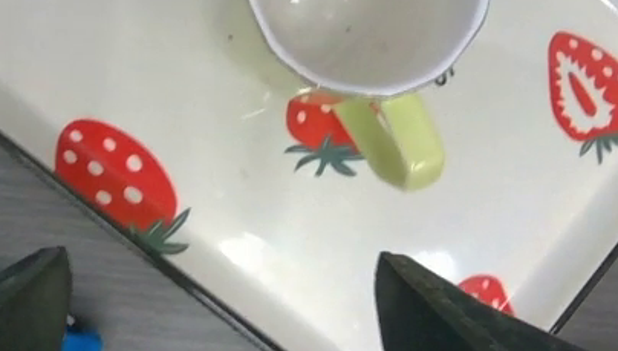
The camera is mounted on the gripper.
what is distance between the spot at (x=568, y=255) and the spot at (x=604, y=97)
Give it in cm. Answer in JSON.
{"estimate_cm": 8.4}
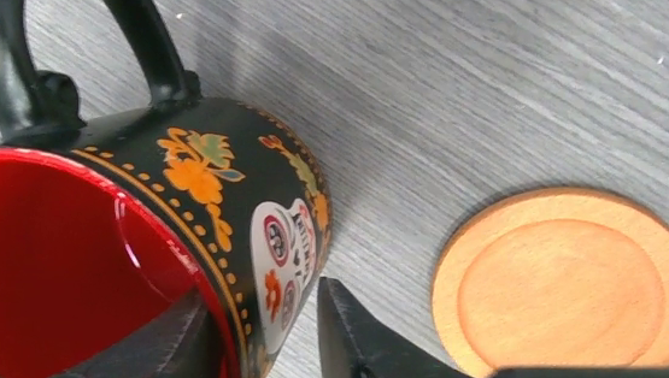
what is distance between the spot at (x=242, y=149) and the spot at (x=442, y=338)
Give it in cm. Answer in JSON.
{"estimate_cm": 11.7}
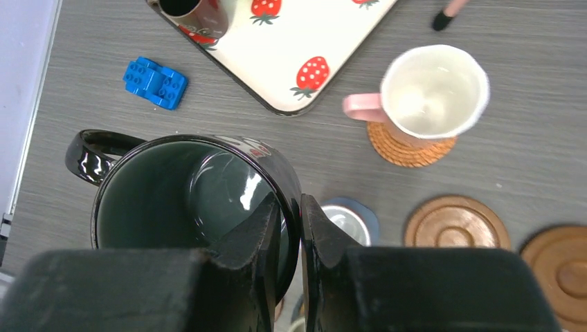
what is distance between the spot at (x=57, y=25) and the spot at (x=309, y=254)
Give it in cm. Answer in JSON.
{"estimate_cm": 67.7}
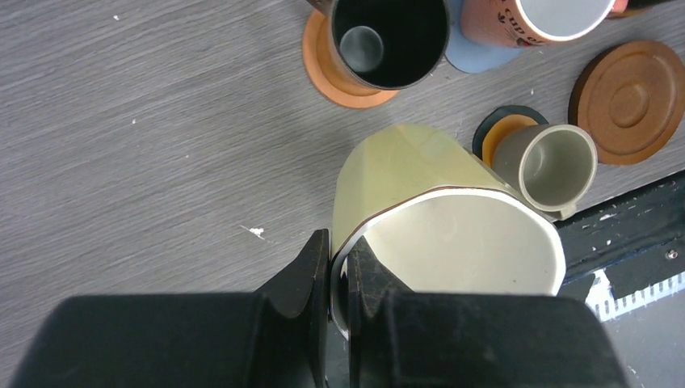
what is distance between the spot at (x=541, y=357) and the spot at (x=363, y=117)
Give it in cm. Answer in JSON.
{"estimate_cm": 27.1}
